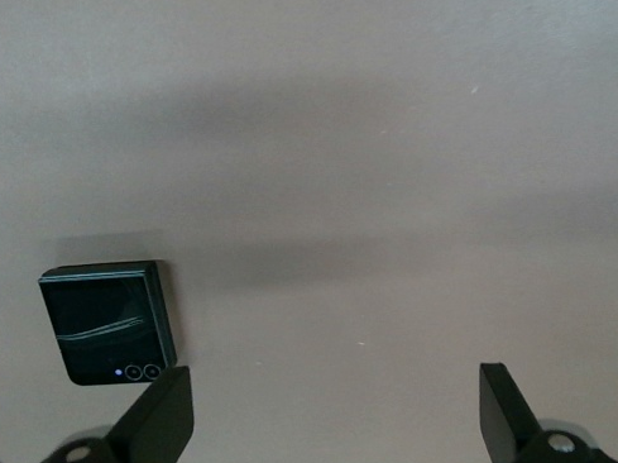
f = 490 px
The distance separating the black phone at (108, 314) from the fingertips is 8.6 inches.
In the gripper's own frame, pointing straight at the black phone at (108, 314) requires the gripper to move down.
